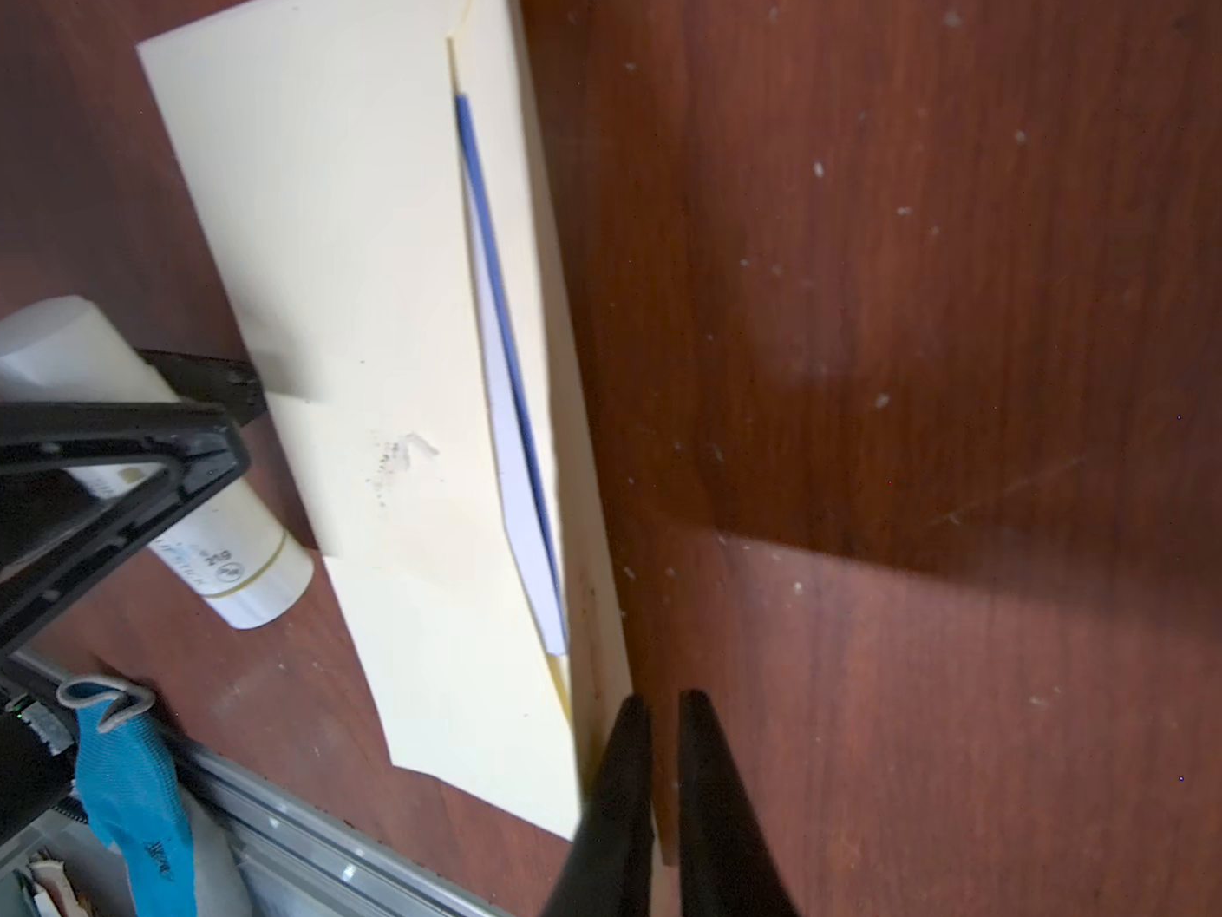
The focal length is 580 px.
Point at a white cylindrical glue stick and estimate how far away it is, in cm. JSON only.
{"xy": [245, 553], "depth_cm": 15.8}
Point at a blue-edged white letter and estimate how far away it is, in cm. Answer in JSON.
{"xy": [513, 446], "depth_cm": 13.2}
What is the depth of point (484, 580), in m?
0.154
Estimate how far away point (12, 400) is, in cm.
12.4
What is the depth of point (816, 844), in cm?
14.2
